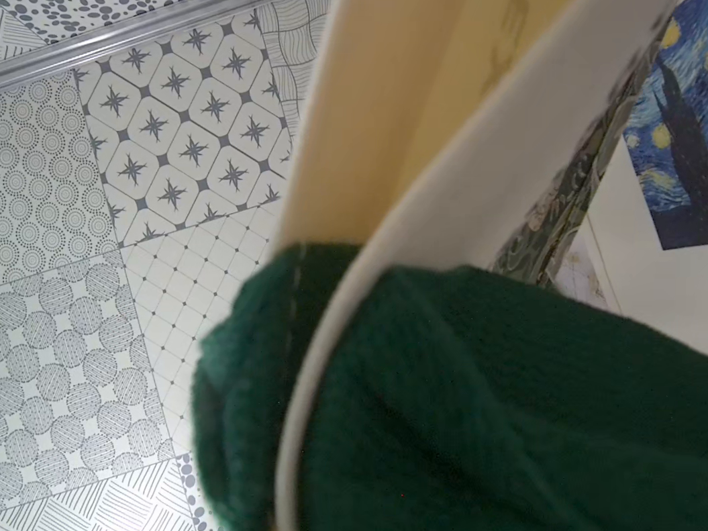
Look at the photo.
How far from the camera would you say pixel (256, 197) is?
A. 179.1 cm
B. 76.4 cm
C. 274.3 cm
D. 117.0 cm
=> B. 76.4 cm
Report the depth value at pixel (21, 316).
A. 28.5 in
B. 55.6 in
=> A. 28.5 in
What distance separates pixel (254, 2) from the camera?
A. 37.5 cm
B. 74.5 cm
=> B. 74.5 cm
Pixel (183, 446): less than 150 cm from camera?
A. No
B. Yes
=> B. Yes
